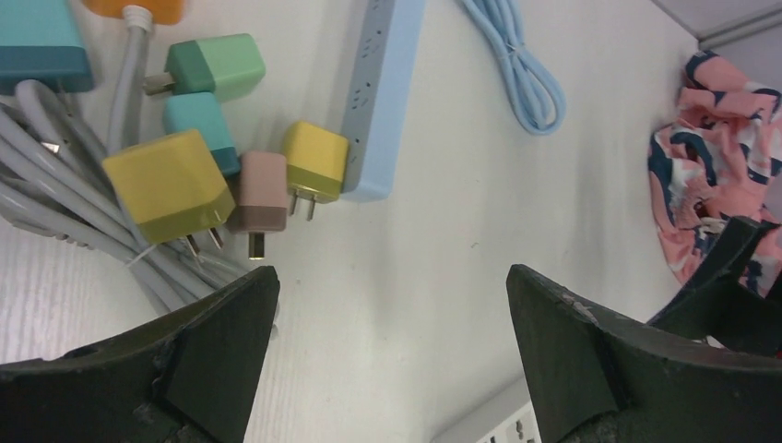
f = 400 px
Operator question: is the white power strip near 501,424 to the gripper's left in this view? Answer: No
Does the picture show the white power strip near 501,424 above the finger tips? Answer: No
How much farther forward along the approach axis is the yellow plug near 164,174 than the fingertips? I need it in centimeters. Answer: Around 5.1 cm
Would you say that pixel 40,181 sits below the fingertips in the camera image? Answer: No
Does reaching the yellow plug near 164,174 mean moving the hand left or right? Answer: Left
